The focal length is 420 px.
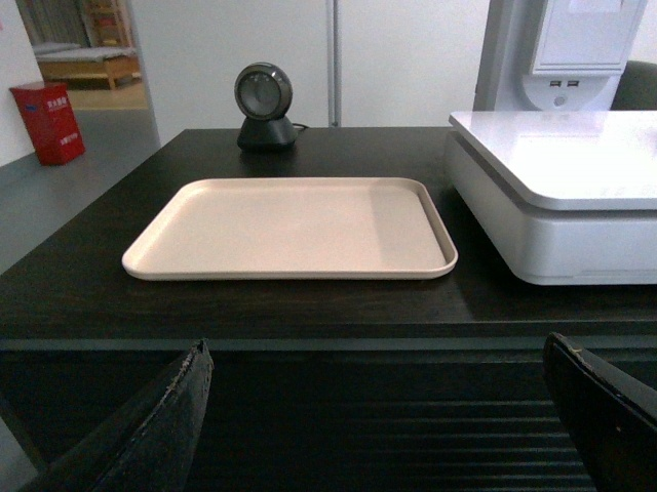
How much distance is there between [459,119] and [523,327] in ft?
0.93

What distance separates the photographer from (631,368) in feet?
1.09

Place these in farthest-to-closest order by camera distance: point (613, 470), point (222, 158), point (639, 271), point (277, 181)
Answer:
point (222, 158) > point (277, 181) > point (639, 271) > point (613, 470)

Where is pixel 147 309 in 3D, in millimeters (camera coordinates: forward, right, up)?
(334, -155, -43)

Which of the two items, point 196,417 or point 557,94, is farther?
point 557,94

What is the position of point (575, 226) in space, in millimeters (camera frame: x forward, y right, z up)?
(300, 171, 22)

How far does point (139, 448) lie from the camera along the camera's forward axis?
70mm

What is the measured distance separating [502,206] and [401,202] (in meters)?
0.16

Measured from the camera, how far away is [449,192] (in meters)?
0.53

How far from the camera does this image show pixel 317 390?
33.9 cm

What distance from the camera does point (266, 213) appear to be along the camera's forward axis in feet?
1.56

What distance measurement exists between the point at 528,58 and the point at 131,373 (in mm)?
592

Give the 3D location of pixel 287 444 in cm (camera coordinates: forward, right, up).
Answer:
(36.9, -4.6, -16.9)

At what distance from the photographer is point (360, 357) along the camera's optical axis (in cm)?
32.8

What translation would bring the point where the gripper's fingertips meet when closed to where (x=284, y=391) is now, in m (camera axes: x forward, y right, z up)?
(0.241, -0.053, -0.089)

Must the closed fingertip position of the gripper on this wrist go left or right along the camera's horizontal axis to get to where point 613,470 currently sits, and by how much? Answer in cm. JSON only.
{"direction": "right", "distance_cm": 4.3}

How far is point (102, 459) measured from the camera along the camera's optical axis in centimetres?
6.5

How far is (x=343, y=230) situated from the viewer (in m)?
0.44

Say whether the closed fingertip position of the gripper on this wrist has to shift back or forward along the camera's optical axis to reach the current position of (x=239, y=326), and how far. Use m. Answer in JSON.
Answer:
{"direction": "forward", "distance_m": 0.217}

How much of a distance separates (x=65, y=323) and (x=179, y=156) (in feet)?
1.36

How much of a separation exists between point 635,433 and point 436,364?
0.872ft

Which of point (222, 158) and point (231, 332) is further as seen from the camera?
point (222, 158)

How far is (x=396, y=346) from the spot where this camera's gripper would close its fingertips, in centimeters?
23.4

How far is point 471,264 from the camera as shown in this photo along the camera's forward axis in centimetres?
38.1

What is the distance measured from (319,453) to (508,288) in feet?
0.73

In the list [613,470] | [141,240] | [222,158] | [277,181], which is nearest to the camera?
[613,470]

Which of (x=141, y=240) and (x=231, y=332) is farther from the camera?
(x=141, y=240)
